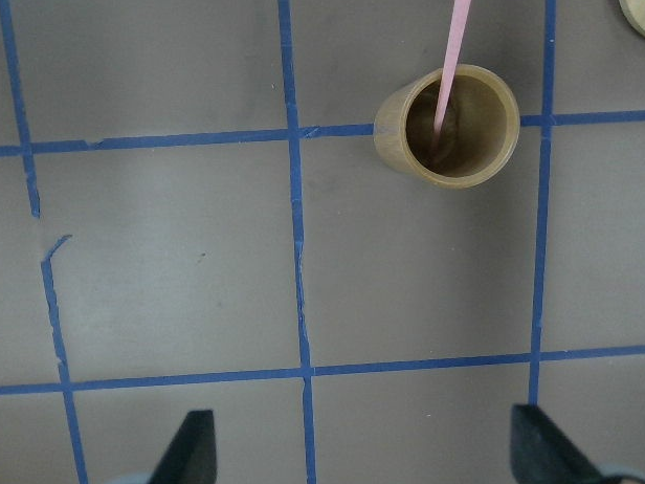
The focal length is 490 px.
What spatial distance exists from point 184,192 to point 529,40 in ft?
1.131

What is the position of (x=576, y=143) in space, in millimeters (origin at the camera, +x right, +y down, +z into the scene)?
(240, -94, 460)

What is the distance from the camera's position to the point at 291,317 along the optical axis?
489mm

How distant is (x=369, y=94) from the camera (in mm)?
445

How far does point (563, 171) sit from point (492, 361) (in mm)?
204

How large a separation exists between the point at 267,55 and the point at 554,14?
260 millimetres

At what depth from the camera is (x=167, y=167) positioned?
1.488 ft

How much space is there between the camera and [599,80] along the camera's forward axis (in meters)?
0.448

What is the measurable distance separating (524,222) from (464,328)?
0.121 meters

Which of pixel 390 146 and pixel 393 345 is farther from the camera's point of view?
pixel 393 345

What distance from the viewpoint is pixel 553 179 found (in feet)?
1.532

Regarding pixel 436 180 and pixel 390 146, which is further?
pixel 390 146

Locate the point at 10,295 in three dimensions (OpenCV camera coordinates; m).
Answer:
(-0.305, 0.053, 0.476)

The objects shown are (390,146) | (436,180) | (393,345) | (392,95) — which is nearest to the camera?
(436,180)

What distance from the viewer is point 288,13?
1.405 ft

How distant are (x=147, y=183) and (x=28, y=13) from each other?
17.5 centimetres

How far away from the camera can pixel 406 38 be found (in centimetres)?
43.6

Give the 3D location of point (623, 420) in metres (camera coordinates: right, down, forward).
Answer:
(0.327, 0.194, 0.525)

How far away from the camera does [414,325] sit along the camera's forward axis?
494 mm

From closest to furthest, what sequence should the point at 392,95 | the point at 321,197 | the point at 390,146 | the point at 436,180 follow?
1. the point at 436,180
2. the point at 390,146
3. the point at 392,95
4. the point at 321,197

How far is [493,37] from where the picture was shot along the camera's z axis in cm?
43.8

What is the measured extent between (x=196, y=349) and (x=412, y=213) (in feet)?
0.836
